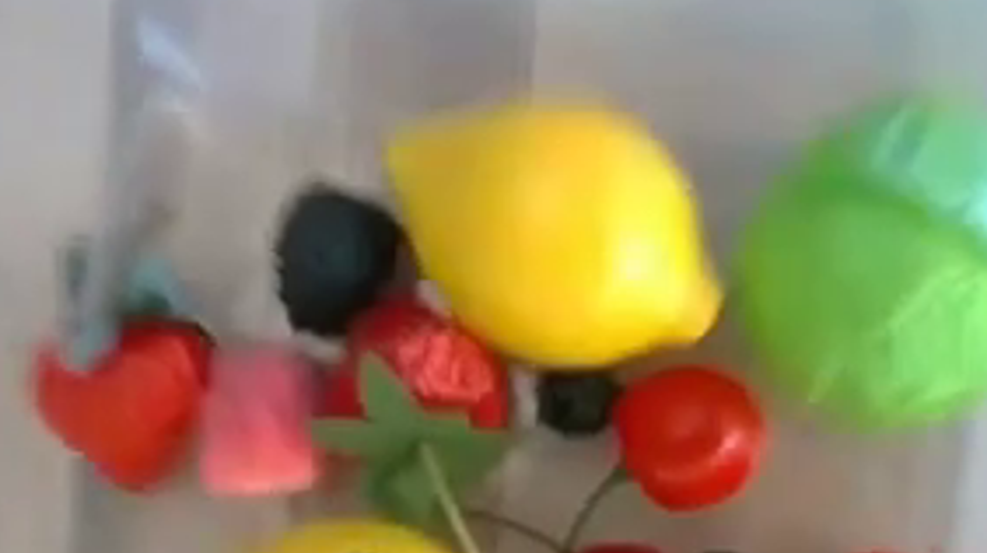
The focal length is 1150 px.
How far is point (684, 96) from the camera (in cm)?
21.5
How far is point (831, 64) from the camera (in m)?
0.211
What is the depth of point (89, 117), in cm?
23.3
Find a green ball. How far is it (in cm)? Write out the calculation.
Pixel: (911, 264)
Edges: (829, 134), (984, 400)
Span in the image = √((984 - 829)² + (400 - 134)²) = 308 px
Actual span ≈ 4.8 cm
Depth = focal length × actual span / span in the image = 1150 × 4.8 / 308 = 17.9 cm
